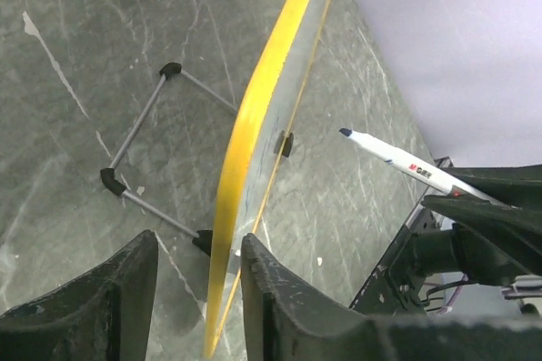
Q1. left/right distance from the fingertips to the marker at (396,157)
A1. For the fingers to line up with the marker at (396,157), the hand should shift 9.8cm to the right.

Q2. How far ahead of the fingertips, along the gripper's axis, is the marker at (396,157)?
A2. The forward distance from the fingertips along the tool axis to the marker at (396,157) is 5.9cm.

